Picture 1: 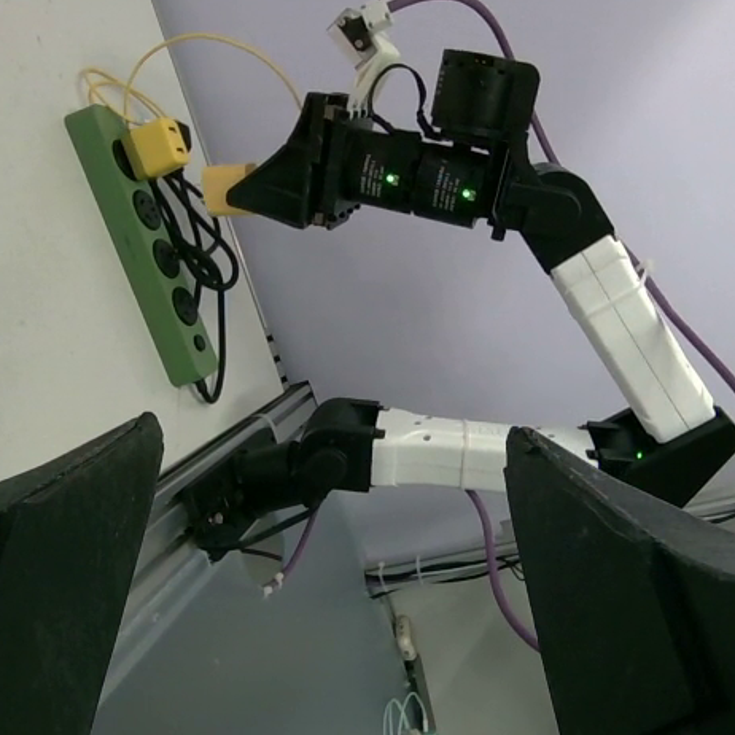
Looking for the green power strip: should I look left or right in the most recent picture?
left
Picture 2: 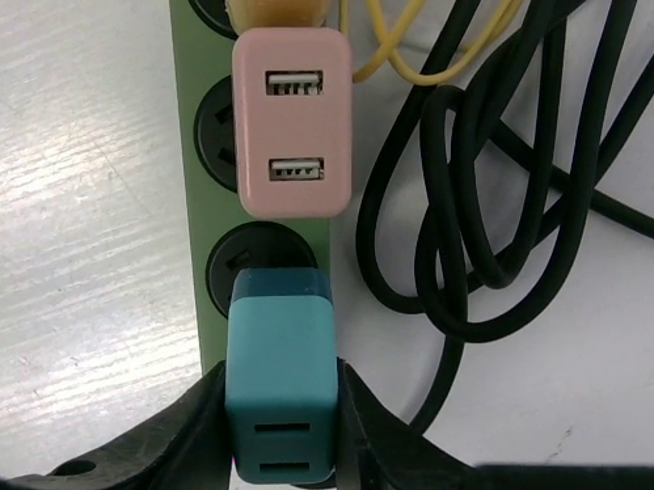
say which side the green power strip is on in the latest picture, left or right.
left
